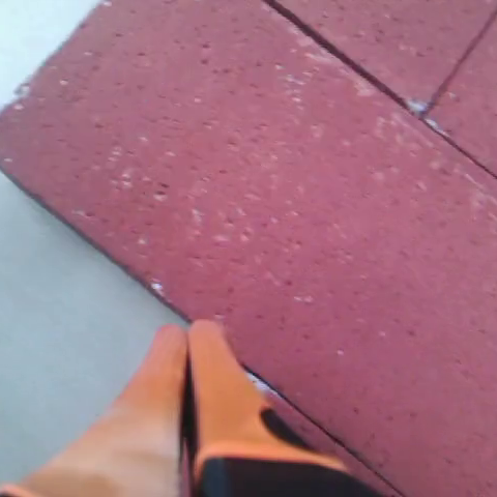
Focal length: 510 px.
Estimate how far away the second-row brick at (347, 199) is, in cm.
20.0
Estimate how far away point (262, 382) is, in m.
0.181
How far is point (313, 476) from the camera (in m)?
0.063
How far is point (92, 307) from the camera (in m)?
0.225
